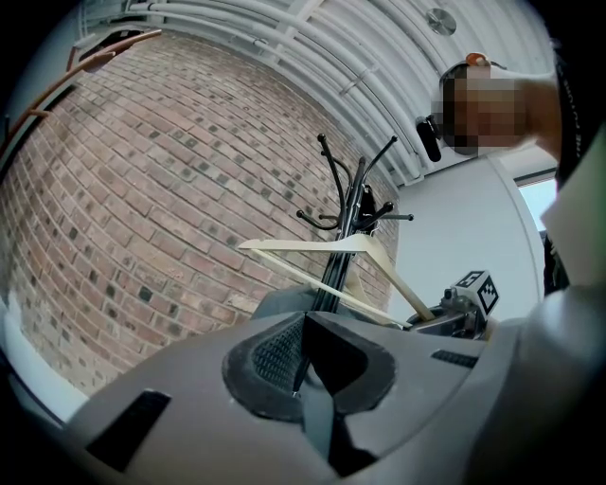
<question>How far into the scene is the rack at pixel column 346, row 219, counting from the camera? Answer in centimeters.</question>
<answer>35.8</answer>
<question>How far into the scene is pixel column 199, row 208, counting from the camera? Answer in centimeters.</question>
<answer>41.3</answer>
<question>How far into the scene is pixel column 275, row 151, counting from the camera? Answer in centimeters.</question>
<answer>60.7</answer>
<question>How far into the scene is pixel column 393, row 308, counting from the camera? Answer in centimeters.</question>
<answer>95.5</answer>
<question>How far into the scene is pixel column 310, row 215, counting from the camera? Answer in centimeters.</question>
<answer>66.3</answer>
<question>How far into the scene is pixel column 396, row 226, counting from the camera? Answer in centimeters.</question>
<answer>121.8</answer>
